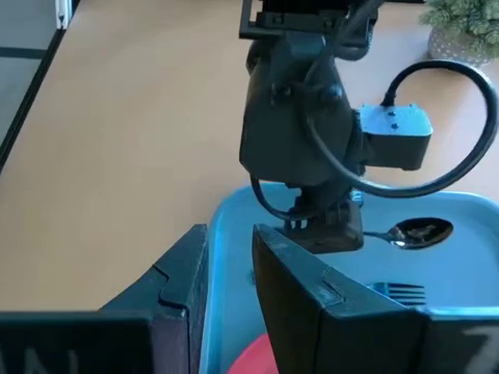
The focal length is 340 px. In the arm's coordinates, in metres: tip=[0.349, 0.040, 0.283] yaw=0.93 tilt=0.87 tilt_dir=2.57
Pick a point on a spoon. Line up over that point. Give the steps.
Spoon: at (418, 233)
Spot straight below the gripper: (238, 335)
Gap right in the image ≈ 0.168 m
Gap up in the image ≈ 0.076 m
Image right, in the arm's axes = (cos(yaw), sin(yaw)) = (cos(0.93), sin(0.93)) = (0.598, 0.802)
Image up, in the arm's axes = (-sin(yaw), cos(yaw)) = (-0.802, 0.598)
Move = gap right × image right + gap up × image up = 0.168 × (0.598, 0.802) + 0.076 × (-0.802, 0.598) = (0.040, 0.180) m
Goal = tip + move = (0.349, 0.040) + (0.040, 0.180) = (0.389, 0.220) m
Length of the move = √(0.040² + 0.180²) = 0.184 m
Lined up already (within 0.02 m)? 0.184 ≥ 0.02, so no
